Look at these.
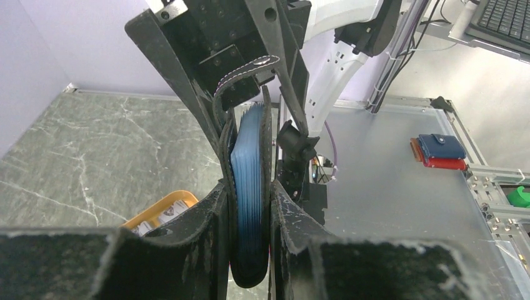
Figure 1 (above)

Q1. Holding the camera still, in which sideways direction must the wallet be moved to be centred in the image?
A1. Left

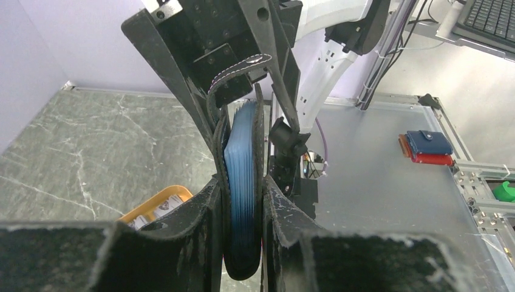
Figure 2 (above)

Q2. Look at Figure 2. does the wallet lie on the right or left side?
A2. Right

